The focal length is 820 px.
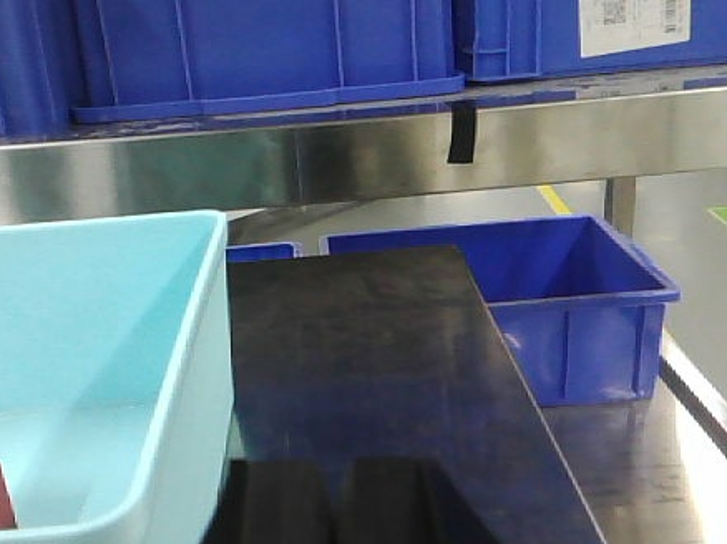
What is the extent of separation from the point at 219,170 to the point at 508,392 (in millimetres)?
270

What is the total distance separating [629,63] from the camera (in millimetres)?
767

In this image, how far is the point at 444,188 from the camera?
0.596 meters

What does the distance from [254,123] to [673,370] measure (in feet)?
2.614

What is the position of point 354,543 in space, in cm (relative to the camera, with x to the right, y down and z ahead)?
(-0.1, 3.0, 9.1)

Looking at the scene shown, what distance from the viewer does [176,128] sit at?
58.1 centimetres

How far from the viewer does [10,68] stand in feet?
2.034

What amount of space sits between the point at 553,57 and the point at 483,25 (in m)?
0.070

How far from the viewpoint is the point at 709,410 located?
1077 mm

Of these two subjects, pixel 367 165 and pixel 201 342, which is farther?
pixel 367 165

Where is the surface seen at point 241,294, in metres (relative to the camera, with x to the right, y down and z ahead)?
(-0.084, 0.016, 0.562)

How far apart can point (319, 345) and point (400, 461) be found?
14.76 inches

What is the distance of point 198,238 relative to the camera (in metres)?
0.397

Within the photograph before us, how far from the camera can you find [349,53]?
73.5 cm

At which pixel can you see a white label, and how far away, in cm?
(638, 5), 74.9 cm

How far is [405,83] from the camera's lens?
741mm

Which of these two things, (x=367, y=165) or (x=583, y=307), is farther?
(x=583, y=307)

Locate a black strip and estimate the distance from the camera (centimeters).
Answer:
(462, 135), 57.4 centimeters

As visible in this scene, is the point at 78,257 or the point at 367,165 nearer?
the point at 78,257
